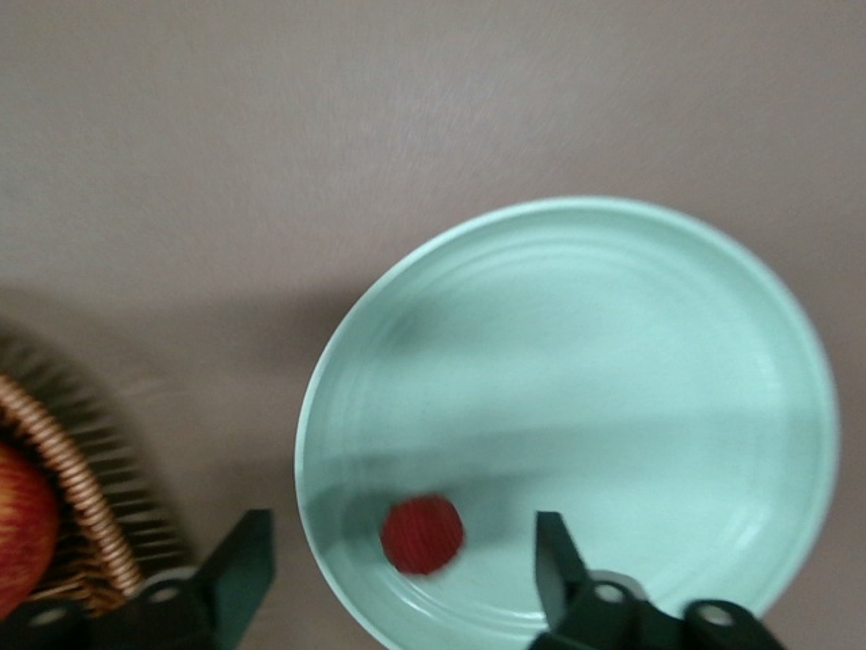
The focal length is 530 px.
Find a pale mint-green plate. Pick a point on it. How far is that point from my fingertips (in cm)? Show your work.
Where the fingertips would meet: at (404, 529), depth ≈ 16.4 cm
Pale mint-green plate: at (590, 359), depth ≈ 20.2 cm
Ahead = object depth − fingertip depth = 20.2 − 16.4 = 3.8 cm
Right of the fingertips ≈ 6.9 cm
Down from the fingertips ≈ -5.1 cm
Distance = √(ahead² + right² + down²) = √(3.8² + 6.9² + (-5.1)²) = 9.4 cm
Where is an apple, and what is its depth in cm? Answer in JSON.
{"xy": [29, 504], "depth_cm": 17.7}
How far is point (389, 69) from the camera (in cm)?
18.5
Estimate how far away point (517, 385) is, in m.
0.204
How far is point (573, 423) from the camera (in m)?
0.207
